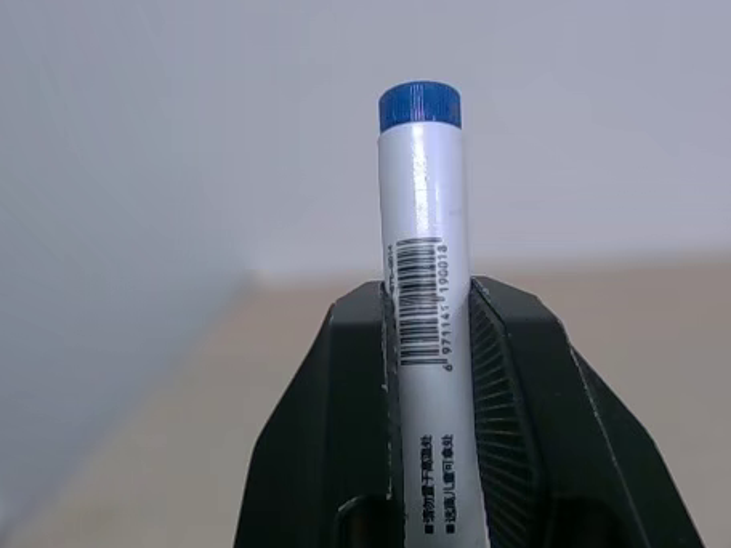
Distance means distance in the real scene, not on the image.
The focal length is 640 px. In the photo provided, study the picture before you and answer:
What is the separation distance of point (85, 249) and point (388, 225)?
785 mm

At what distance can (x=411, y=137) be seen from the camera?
0.317 ft

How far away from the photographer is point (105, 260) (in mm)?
800

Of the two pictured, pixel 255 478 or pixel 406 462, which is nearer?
pixel 255 478

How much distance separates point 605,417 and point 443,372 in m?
0.027

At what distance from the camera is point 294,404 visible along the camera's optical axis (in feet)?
0.228

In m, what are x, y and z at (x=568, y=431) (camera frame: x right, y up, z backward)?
(0.020, -0.016, -0.063)

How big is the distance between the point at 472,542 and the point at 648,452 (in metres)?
0.031

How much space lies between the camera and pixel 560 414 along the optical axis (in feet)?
0.212

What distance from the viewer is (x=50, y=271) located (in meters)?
0.815

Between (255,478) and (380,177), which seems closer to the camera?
(255,478)

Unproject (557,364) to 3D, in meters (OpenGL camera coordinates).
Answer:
(0.021, -0.010, -0.070)

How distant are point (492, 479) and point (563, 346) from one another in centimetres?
1.7

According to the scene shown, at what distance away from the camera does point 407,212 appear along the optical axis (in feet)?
0.314

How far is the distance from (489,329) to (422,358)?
1.4 cm

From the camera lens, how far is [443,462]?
8.6 cm

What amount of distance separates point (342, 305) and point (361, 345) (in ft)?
0.042

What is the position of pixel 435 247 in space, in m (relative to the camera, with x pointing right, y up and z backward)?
(0.010, 0.004, -0.094)

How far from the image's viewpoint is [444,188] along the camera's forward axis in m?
0.096

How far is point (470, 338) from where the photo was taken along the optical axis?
3.63 inches
